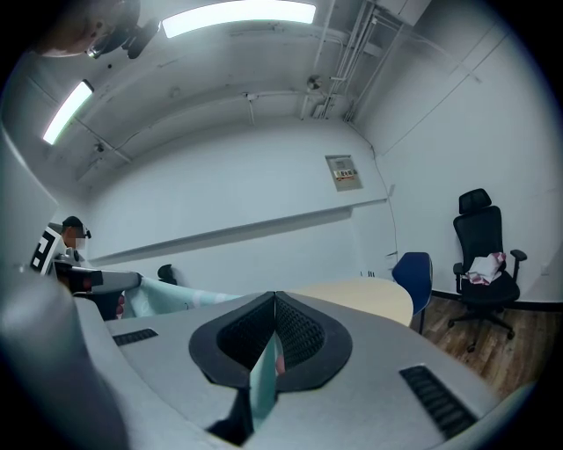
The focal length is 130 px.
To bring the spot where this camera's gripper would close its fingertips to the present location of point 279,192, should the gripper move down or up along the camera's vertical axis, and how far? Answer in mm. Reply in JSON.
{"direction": "up", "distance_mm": 415}

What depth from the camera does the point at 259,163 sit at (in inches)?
60.39

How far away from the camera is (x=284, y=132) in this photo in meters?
1.654

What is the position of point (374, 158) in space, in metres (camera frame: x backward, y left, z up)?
(-1.699, -1.482, 1.035)

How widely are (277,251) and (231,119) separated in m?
1.968

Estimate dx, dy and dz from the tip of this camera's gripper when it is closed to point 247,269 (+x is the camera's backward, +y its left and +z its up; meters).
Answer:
(-1.360, 0.359, -0.462)

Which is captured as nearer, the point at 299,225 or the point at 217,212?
the point at 217,212

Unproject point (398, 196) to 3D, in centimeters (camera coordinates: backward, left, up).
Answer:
(-145.8, -163.3, 39.1)

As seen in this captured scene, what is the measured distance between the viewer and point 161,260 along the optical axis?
54.87 inches

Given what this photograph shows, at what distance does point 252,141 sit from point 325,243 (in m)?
1.618

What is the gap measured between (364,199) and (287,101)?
173.9 cm

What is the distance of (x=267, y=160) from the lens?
1.550 metres

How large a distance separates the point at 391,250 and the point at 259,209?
185.5 cm

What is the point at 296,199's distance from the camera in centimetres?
148.6

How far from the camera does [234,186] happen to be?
1462 millimetres

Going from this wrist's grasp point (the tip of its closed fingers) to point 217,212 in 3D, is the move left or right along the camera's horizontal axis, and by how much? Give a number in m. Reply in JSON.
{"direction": "left", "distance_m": 0.679}

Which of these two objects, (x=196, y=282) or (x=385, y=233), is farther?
(x=385, y=233)

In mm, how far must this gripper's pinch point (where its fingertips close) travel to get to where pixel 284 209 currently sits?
1368

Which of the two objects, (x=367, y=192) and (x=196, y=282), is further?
(x=367, y=192)

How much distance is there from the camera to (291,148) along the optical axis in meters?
1.606

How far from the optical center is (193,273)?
1.409 metres

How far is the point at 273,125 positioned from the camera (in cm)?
166.6

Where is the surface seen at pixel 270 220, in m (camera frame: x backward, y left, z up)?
(-1.427, 0.097, 0.049)

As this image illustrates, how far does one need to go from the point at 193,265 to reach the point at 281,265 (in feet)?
3.529

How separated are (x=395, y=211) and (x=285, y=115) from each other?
2.172 meters
